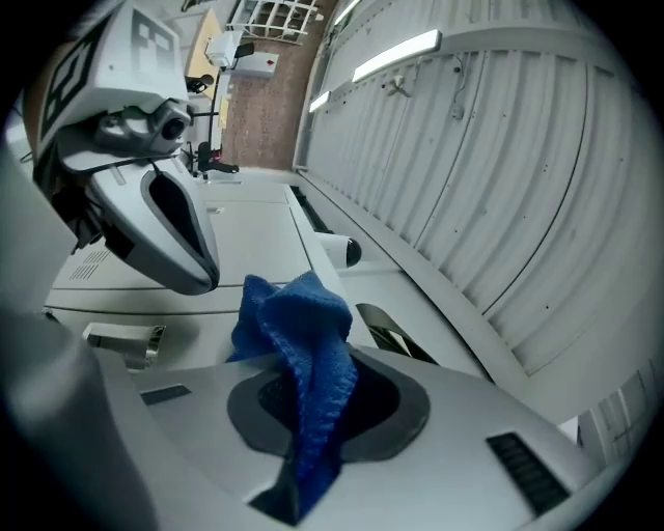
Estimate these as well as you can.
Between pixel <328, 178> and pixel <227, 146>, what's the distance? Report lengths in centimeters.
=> The vector from pixel <328, 178> to pixel <227, 146> has a length of 300.7 centimeters.
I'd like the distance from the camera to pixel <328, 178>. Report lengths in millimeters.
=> The depth of pixel <328, 178> is 2841 millimeters.
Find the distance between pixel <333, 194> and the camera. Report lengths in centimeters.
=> The estimated depth of pixel <333, 194> from the camera is 242.7 centimeters.
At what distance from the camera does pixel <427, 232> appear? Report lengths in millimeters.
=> Along the camera's viewing axis, pixel <427, 232> is 1138 millimeters out.
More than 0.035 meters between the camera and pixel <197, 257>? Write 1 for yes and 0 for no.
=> 1
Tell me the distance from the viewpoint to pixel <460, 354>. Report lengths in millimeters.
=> Pixel <460, 354> sits 677 millimeters from the camera.
